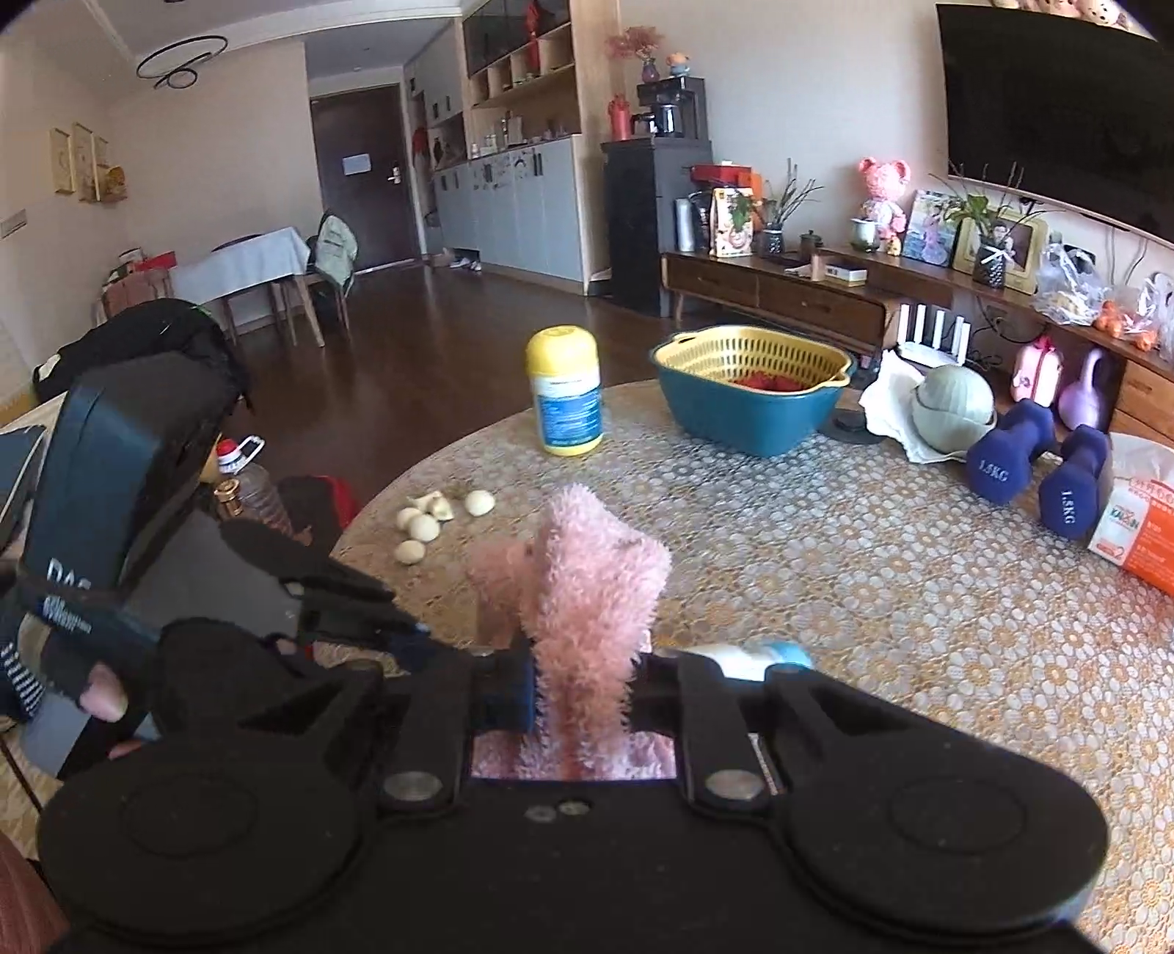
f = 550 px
Operator: To end up at the yellow-capped bottle, does the fluffy pink towel seen at [580, 591] have to move farther from the camera or closer to it?
A: closer
B: farther
Robot: B
Operator: Does the yellow-capped bottle exceed the width that fits between gripper fingers opened to 20 cm?
A: No
B: Yes
Robot: A
Operator: Picture-wise, does getting the yellow-capped bottle to the fluffy pink towel seen at [580, 591] require moving it down or up?
A: up
B: down
Robot: B
